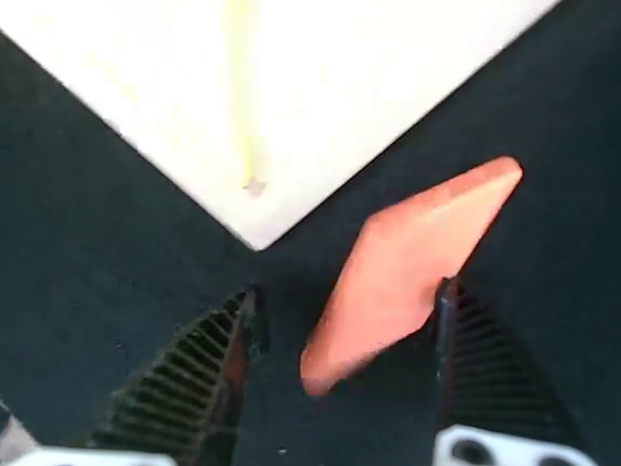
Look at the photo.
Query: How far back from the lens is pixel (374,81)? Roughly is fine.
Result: about 105 millimeters
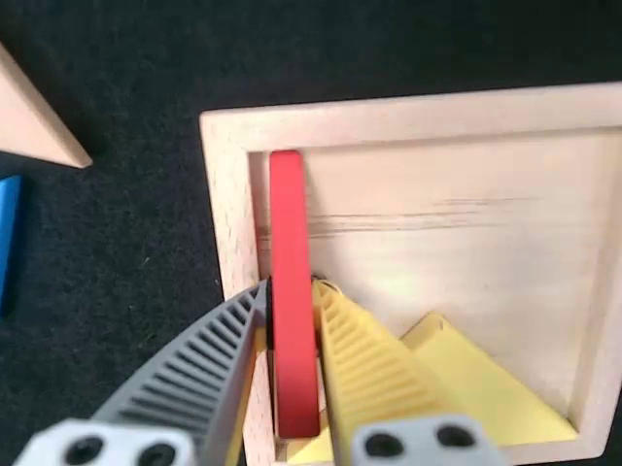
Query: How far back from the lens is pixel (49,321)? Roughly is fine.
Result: about 128 millimeters
